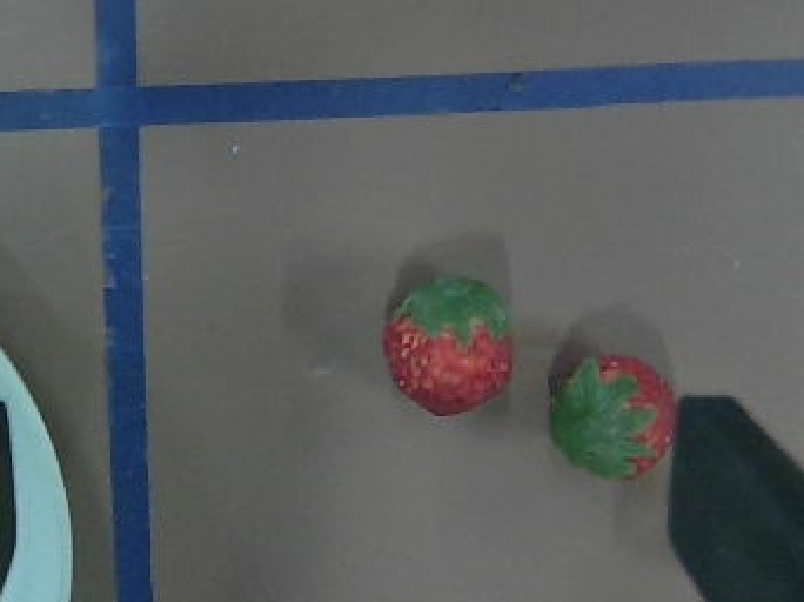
**What is the distance that the fingertips are from the strawberry @ <447, 344>, in cm? No need to be exact. Don't use digits.**
eleven centimetres

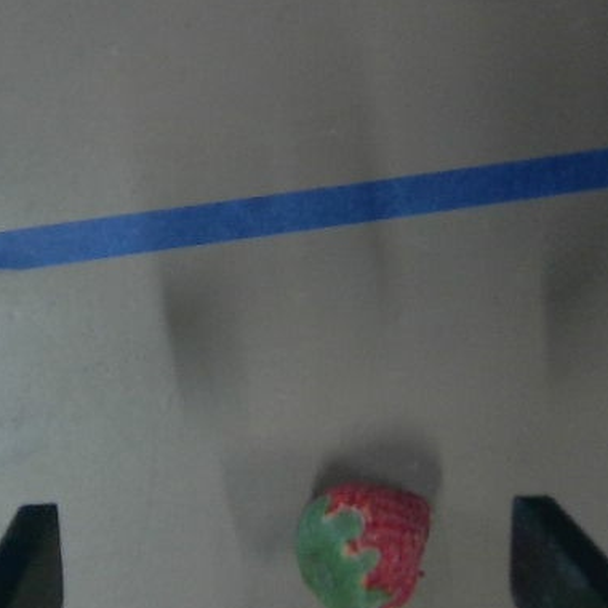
**What is the distance that the fingertips are from the strawberry @ <362, 535>, in cm? No need to be exact. Don't use digits.**
three centimetres

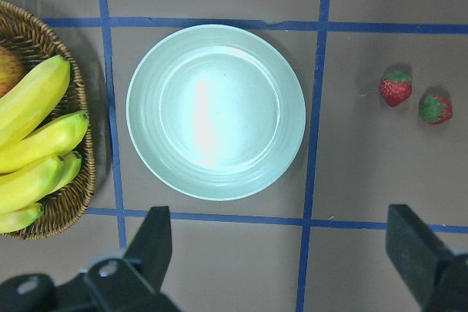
**What is the distance that the fingertips are from the plate @ <216, 112>, in cm? No need to be exact. Don't use digits.**
twenty-six centimetres

